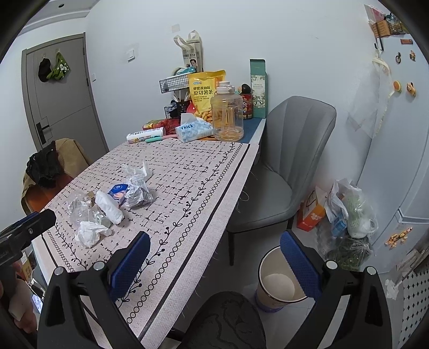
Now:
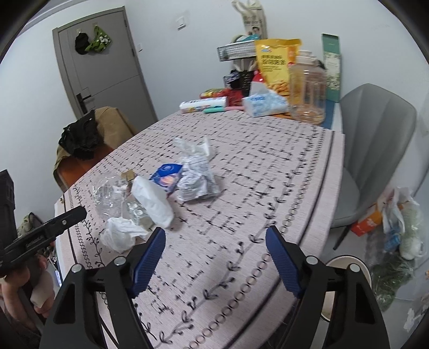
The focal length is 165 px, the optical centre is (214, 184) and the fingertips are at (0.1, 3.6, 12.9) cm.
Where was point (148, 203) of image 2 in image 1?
[106, 207]
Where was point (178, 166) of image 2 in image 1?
[126, 185]
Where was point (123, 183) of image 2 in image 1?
[88, 199]
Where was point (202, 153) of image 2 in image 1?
[141, 174]
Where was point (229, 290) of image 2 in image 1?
[161, 257]
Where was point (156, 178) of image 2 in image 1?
[111, 194]
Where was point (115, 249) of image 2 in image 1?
[86, 244]
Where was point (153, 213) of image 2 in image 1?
[110, 213]
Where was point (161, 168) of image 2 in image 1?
[113, 188]
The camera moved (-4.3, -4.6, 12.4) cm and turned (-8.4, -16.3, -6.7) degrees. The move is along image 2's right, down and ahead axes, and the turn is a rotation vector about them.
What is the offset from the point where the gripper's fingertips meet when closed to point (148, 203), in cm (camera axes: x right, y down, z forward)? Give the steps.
In image 1: (106, 207)
Lens distortion: large, but it has little effect on this depth
Without the rotation = (106, 207) rotated by (8.4, 16.3, 6.7) degrees = (164, 173)
Disparity in y = 173 - 203 = -30 px
Pixels from centre = 173 - 184 = -11 px
Depth = (focal length × move down - pixels from centre × move ahead) / disparity = (165 × (-4.6) - (-11) × 12.4) / (-30) = (-759 - (-136.4)) / (-30) = -622.6 / (-30) = 20.8 cm
Right of the camera ≈ -8.9 cm
Down from the camera ≈ 2.6 cm
Offset = (right, down, depth) - fingertips = (-8.9, 2.6, 20.8) - (0.1, 3.6, 12.9) = (-9.0, -1.0, 7.9) cm
Would closing now pinch that exact spot? no
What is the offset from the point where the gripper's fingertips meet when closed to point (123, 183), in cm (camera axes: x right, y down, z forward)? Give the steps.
In image 1: (88, 199)
Lens distortion: too large to triangulate
Estimated depth ≈ 28.2 cm
Right of the camera ≈ -17.4 cm
Down from the camera ≈ -0.1 cm
Offset = (right, down, depth) - fingertips = (-17.4, -0.1, 28.2) - (0.1, 3.6, 12.9) = (-17.5, -3.7, 15.3) cm
Would closing now pinch that exact spot? no
